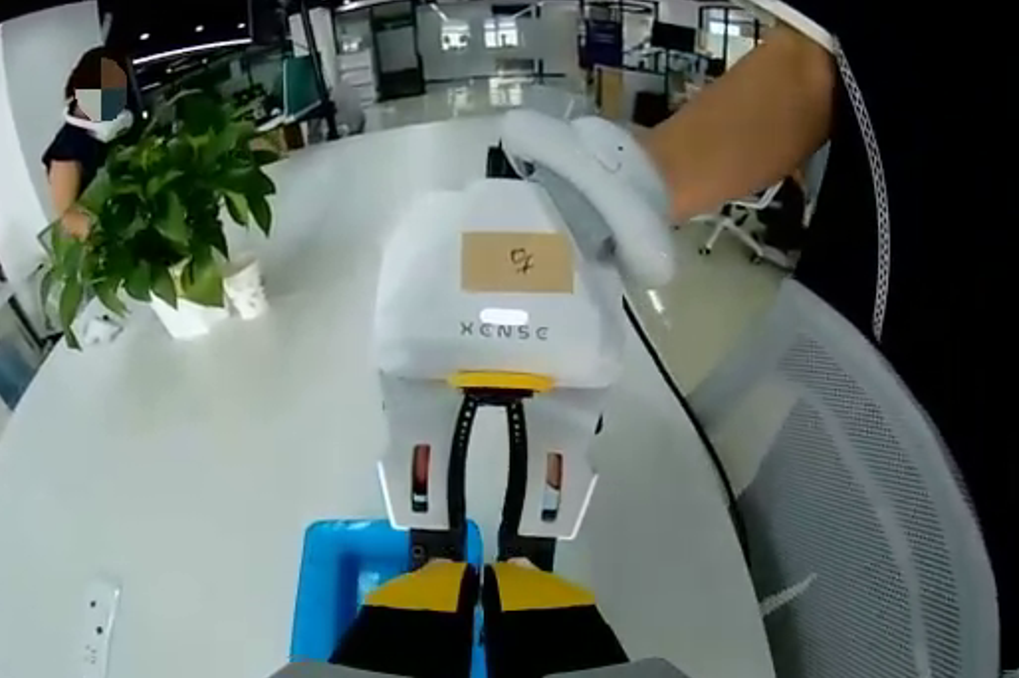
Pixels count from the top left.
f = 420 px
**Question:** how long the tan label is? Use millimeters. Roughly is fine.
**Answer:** 25

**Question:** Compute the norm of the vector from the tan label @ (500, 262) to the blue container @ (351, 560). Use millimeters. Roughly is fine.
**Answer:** 279

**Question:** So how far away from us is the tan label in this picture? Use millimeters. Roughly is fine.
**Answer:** 94

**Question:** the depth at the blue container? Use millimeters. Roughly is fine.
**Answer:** 292

